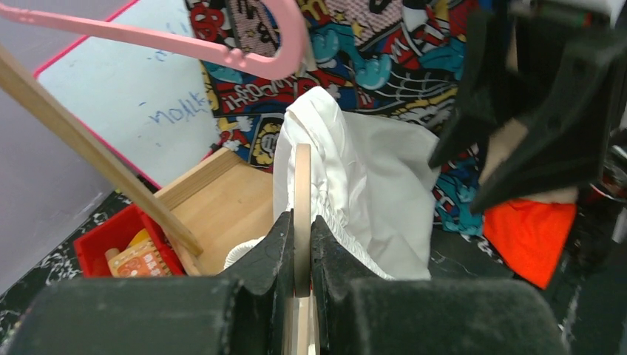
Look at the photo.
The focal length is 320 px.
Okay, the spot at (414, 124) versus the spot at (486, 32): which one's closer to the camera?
The spot at (486, 32), I think.
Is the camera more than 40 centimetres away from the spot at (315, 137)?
no
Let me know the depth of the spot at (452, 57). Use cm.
Estimated at 37.3 centimetres.
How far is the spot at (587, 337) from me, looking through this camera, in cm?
Somewhere near 40.5 centimetres.
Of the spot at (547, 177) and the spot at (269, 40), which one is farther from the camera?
The spot at (269, 40) is the more distant one.
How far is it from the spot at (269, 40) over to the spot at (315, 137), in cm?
Around 30.0 centimetres.
